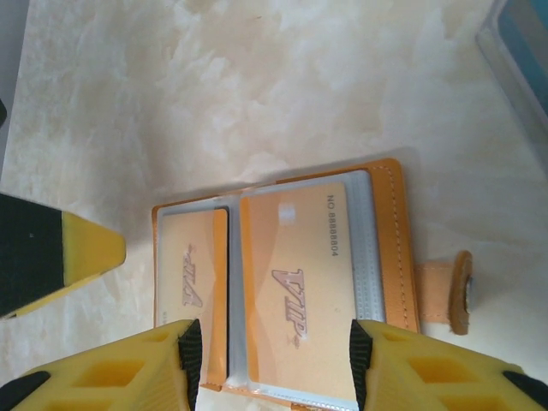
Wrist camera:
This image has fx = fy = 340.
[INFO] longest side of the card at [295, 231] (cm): 9
